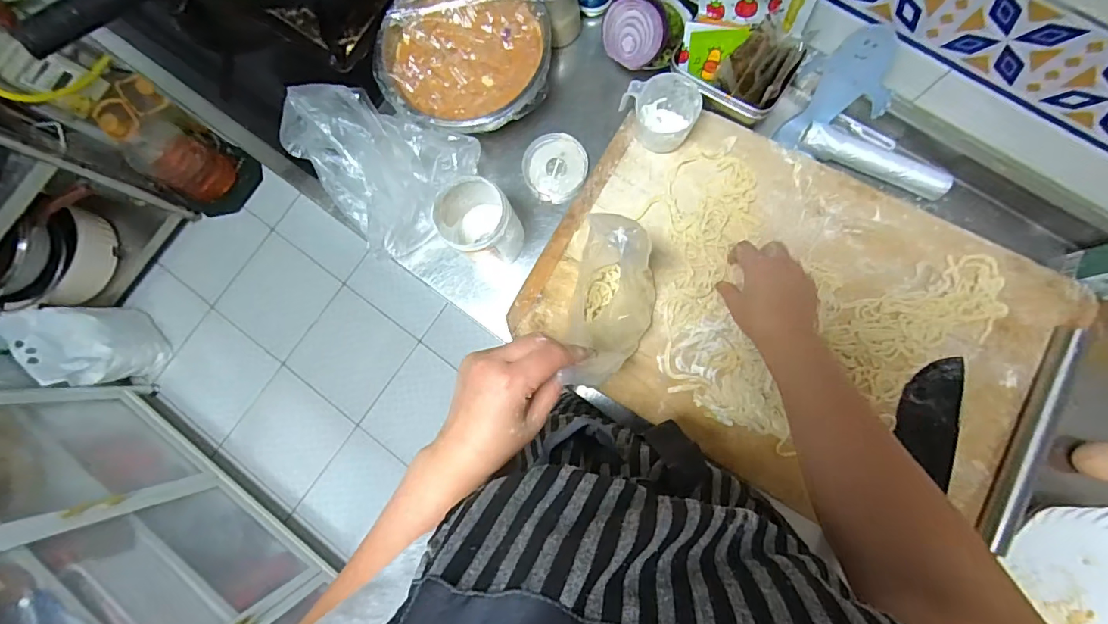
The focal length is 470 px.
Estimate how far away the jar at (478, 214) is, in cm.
56.9
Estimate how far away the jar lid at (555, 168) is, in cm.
62.7
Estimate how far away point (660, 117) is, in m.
0.523
